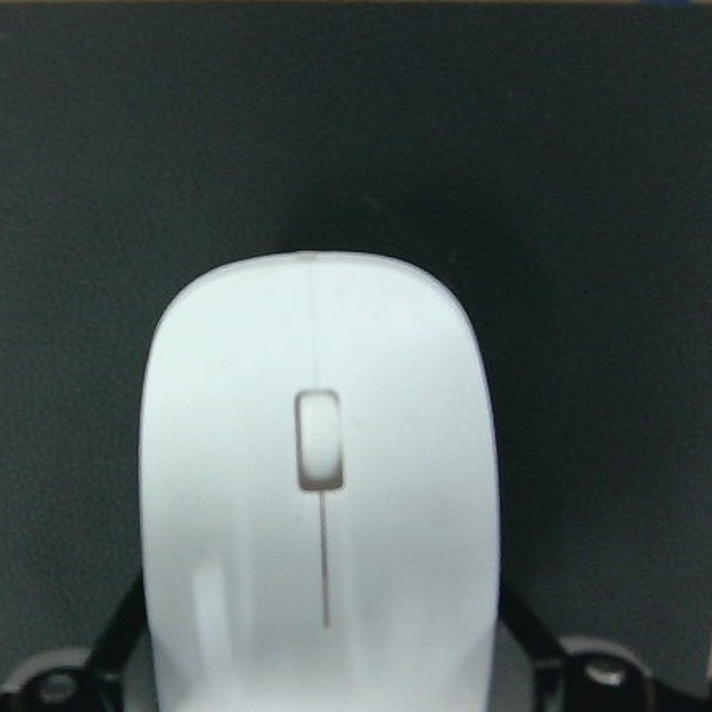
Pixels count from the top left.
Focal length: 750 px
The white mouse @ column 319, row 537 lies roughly 41 mm from the fingertips.
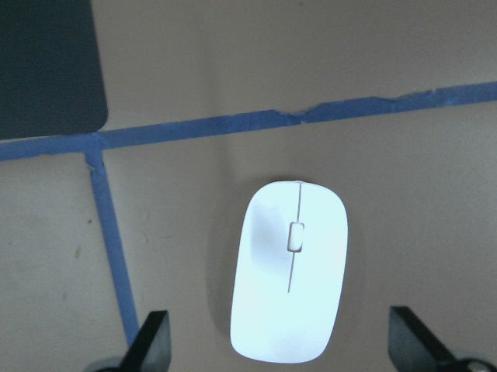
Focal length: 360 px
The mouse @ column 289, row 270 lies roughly 39 mm from the fingertips.
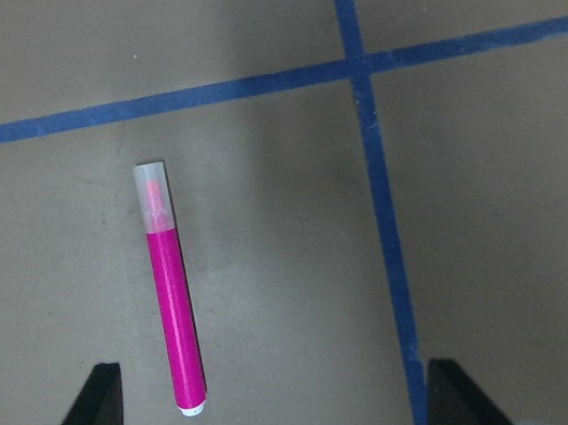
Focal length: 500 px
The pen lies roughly 105 mm from the fingertips.
